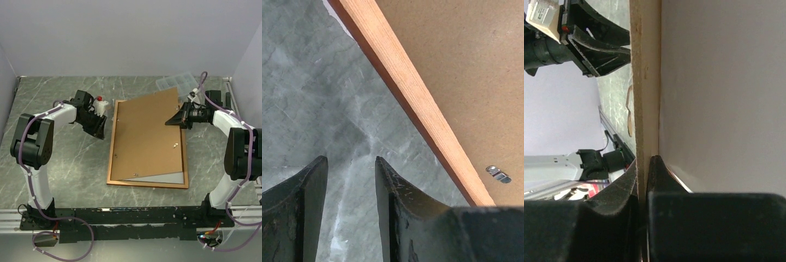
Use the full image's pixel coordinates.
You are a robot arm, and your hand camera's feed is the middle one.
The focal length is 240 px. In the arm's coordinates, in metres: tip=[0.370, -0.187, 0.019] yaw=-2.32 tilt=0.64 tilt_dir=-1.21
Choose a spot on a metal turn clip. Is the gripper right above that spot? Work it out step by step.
Metal turn clip: at (498, 173)
Where the gripper would land: (347, 155)
Offset right in the image ~ 0.128 m
Offset up in the image ~ -0.029 m
Image right, in the arm's axes = (cos(yaw), sin(yaw)) = (cos(-2.32), sin(-2.32)) = (-0.681, -0.732)
Image up, in the arm's axes = (-sin(yaw), cos(yaw)) = (0.732, -0.681)
Move = offset right * image right + offset up * image up = 0.128 * (-0.681, -0.732) + (-0.029) * (0.732, -0.681) = (-0.108, -0.074) m
Goal = tip + move = (0.370, -0.187) + (-0.108, -0.074) = (0.262, -0.261) m
Length of the move = sqrt((-0.108)**2 + (-0.074)**2) = 0.131 m
Lined up (within 0.02 m)? 0.131 >= 0.02, so no
